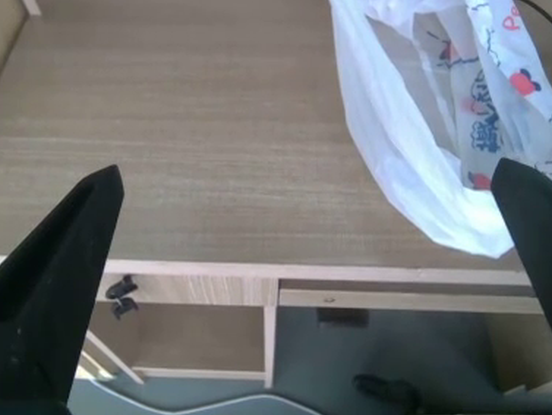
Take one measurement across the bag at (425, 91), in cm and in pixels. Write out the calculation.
Actual size ≈ 19.8 cm
Endpoints: (348, 128), (531, 42)
Size in pixels = √((531 - 348)² + (128 - 42)²) = 202 px
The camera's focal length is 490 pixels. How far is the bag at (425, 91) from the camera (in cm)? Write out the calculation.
Depth = focal length · actual size / size in pixels = 490 · 19.8 / 202 = 48.0 cm
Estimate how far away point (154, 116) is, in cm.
49.8
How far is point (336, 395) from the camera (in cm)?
100.3
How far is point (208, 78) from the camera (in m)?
0.531
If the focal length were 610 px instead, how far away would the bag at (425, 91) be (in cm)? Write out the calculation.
Depth = focal length · actual size / size in pixels = 610 · 19.8 / 202 = 59.8 cm
